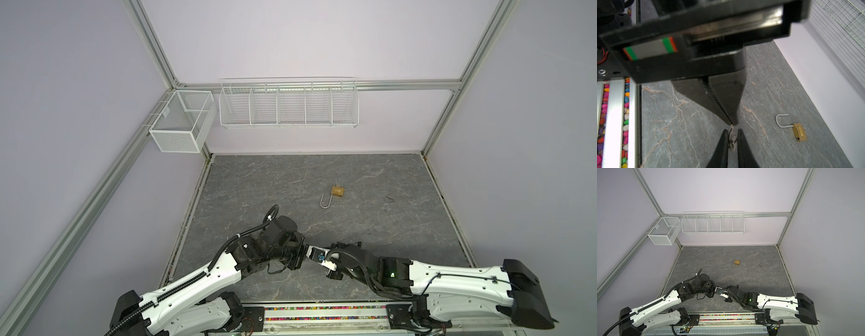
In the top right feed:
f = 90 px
1. What's the z-distance of the brass padlock at x=799, y=132 from the camera? In mm, please. Leave out the unit.
353
2. Estimate how far the brass padlock at x=799, y=132 sits to the left or right of the gripper tips. In mm, please. Leave out the unit. Positive means right.
252
